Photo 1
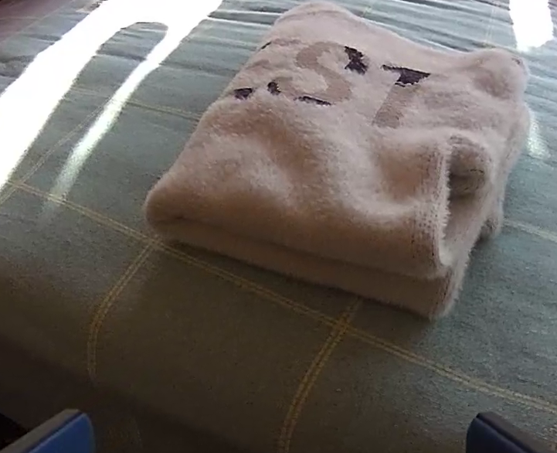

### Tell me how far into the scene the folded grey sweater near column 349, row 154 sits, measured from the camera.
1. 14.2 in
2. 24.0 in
1.

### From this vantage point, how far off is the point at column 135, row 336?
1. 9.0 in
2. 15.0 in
2.

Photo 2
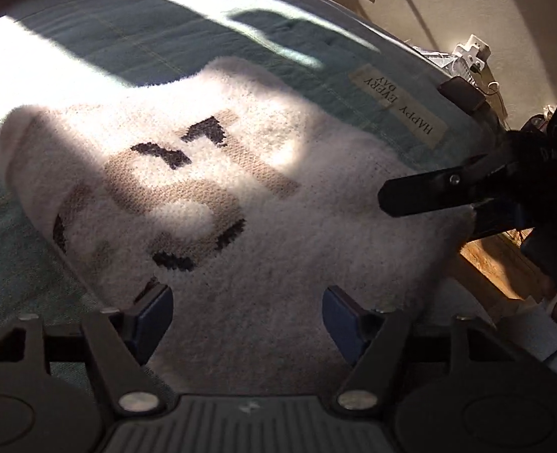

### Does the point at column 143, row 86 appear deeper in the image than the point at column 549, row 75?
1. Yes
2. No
2.

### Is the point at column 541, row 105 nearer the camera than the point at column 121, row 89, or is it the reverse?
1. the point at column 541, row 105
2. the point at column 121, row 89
2.

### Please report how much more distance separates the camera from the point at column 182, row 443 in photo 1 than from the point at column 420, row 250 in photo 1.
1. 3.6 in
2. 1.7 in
1.

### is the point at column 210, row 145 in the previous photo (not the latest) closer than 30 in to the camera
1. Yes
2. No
1.

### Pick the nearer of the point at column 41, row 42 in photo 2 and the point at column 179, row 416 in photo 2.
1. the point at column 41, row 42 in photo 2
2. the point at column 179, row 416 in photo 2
2.

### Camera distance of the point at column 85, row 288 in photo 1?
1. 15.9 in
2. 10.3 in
1.

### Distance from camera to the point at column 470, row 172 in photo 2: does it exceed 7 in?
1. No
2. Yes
1.

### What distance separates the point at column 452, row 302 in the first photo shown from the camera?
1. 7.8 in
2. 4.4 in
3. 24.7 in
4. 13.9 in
4.

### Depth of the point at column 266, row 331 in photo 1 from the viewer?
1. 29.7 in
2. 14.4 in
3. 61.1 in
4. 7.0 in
2.

